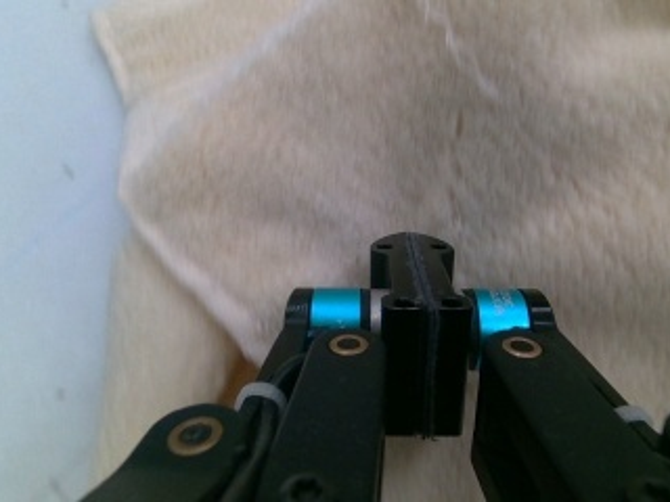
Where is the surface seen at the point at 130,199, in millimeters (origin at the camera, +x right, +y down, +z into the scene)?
(-62, -16, 143)

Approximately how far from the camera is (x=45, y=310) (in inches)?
5.91

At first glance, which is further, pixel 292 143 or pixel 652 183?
pixel 292 143

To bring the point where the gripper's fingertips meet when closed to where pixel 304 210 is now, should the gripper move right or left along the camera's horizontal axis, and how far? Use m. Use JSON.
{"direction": "left", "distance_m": 0.026}

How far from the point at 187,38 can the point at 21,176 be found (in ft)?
0.25

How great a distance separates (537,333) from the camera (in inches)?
3.15

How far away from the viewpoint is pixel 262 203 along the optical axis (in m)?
0.13

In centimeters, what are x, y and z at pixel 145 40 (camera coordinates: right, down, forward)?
(-7.1, -7.9, 17.5)

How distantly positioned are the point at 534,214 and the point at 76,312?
143 mm

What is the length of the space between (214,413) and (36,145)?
153 mm

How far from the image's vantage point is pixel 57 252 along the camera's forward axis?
0.511 ft

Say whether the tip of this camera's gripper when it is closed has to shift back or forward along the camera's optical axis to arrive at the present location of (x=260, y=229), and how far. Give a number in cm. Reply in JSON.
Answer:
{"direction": "forward", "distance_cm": 1.9}

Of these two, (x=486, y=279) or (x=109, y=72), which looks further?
(x=109, y=72)

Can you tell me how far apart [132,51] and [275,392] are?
15.9 cm

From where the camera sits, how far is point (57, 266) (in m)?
0.15

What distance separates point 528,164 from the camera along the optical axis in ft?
0.42

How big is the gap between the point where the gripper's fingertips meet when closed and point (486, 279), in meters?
0.03

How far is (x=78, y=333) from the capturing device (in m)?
0.15

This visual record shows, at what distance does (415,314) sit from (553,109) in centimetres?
9.0

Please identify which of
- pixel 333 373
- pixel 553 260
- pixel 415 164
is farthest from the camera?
pixel 415 164

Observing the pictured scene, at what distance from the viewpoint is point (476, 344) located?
0.267 feet

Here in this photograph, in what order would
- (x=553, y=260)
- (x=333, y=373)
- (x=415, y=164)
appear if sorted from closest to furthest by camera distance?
(x=333, y=373) → (x=553, y=260) → (x=415, y=164)

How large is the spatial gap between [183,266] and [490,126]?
9.8 centimetres

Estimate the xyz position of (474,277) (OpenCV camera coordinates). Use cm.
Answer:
(3.8, 0.7, 12.2)

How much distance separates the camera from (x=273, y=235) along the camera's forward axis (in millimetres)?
131

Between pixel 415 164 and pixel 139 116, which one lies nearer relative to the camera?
pixel 415 164

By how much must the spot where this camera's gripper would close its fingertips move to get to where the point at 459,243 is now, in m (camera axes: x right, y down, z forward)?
(0.018, -0.010, 0.014)
